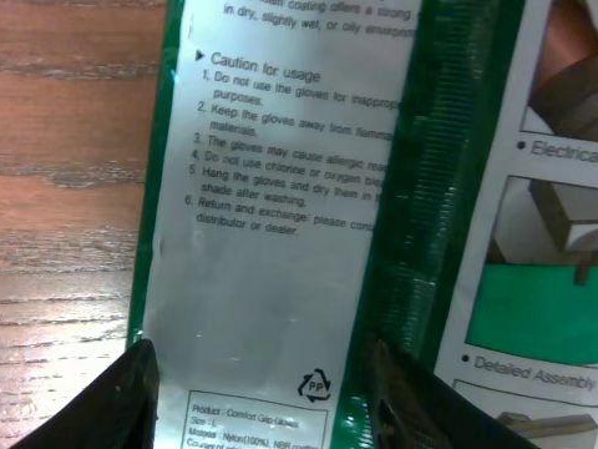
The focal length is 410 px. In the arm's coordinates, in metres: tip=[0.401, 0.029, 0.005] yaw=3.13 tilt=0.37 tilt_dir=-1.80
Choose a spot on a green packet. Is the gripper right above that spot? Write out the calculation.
Green packet: at (267, 251)
Where the gripper would land: (249, 370)
Gap right in the picture ~ 0.004 m
Gap up in the picture ~ 0.029 m
Picture right, in the arm's axes = (cos(yaw), sin(yaw)) = (cos(3.13), sin(3.13)) = (-1.000, 0.012)
Picture up, in the arm's axes = (-sin(yaw), cos(yaw)) = (-0.012, -1.000)
Move = gap right * picture right + gap up * picture up = 0.004 * (-1.000, 0.012) + 0.029 * (-0.012, -1.000) = (-0.004, -0.029) m
New position = tip + move = (0.401, 0.029) + (-0.004, -0.029) = (0.397, 0.000) m
Distance to move = sqrt((-0.004)**2 + (-0.029)**2) = 0.029 m
Lined up (within 0.02 m)? 0.029 >= 0.02, so no
